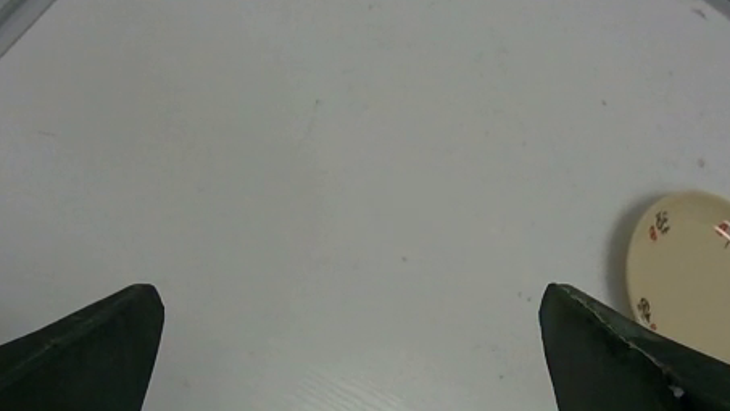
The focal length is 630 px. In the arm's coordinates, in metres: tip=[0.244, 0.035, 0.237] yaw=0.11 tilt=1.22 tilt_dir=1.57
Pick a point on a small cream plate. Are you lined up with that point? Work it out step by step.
Small cream plate: pixel (706, 273)
Where the gripper would land if lowered vertically: (249, 380)
Offset right in the picture ≈ 0.337 m
Offset up in the picture ≈ 0.084 m
Picture right, in the arm's axes = (cos(yaw), sin(yaw)) = (cos(0.11), sin(0.11)) = (0.994, 0.110)
Picture up, in the arm's axes = (-sin(yaw), cos(yaw)) = (-0.110, 0.994)
Move = offset right * picture right + offset up * picture up = 0.337 * (0.994, 0.110) + 0.084 * (-0.110, 0.994) = (0.326, 0.121) m
New position = tip + move = (0.244, 0.035) + (0.326, 0.121) = (0.570, 0.156) m
Distance to move = sqrt(0.326^2 + 0.121^2) = 0.348 m
Lined up (within 0.02 m)? 0.348 >= 0.02, so no
